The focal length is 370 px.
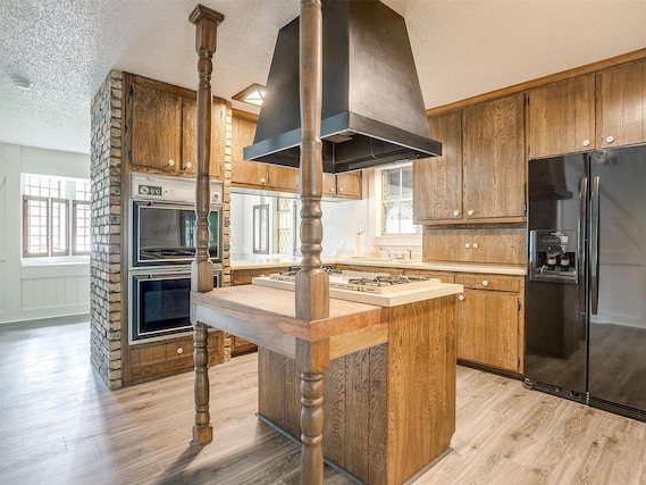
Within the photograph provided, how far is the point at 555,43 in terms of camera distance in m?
2.42

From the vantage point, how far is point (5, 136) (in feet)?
15.9

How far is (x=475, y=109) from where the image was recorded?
11.4 feet

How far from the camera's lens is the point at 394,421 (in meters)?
1.64

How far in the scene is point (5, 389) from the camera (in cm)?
296

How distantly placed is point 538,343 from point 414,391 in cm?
161

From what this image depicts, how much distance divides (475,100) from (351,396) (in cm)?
295

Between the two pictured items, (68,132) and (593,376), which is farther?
(68,132)

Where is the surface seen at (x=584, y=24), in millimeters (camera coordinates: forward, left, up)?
(2183, -1601, 1334)

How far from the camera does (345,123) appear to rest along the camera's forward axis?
1.66m

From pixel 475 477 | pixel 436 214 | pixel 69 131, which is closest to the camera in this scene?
pixel 475 477

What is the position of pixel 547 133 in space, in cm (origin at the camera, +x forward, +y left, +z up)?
(298, -188, 91)

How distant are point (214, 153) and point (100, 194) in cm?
100

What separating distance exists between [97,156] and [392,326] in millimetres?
3087

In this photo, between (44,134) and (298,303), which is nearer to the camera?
(298,303)

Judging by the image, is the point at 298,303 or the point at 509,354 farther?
the point at 509,354

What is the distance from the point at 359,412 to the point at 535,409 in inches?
60.4

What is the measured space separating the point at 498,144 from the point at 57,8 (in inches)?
132

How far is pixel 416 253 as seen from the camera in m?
4.31

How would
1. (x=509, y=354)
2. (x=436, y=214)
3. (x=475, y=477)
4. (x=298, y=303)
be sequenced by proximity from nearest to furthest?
(x=298, y=303)
(x=475, y=477)
(x=509, y=354)
(x=436, y=214)

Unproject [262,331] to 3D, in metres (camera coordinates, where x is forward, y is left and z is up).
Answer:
(1.56, 0.25, -0.37)

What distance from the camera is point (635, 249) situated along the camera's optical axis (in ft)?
7.66

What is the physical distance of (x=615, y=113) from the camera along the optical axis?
8.64ft
